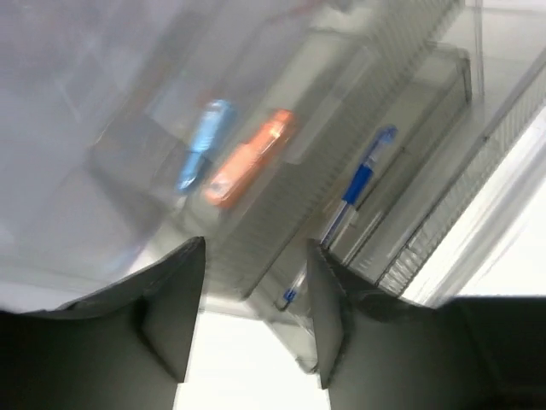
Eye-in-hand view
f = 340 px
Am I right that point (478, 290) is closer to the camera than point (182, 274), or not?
no
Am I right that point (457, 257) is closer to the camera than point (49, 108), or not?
yes
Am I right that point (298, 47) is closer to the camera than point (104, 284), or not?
yes
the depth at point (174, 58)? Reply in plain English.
The camera is 34 centimetres from point (174, 58).
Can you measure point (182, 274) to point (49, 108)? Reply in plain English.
It's about 32 centimetres.
